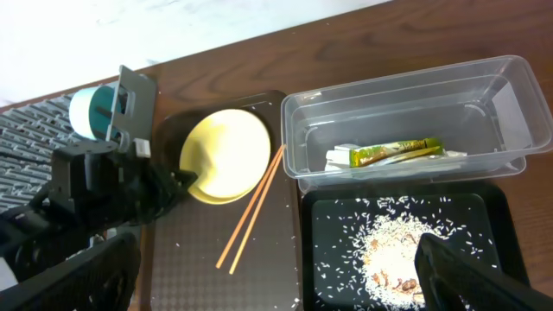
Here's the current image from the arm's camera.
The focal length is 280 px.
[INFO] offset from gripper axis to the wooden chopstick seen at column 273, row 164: left by 3mm / down by 156mm
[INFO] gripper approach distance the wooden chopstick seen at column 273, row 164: 382mm
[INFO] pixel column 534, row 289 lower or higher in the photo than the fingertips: lower
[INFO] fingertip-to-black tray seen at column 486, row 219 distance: 414mm
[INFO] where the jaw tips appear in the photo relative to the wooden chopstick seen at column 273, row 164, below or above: below
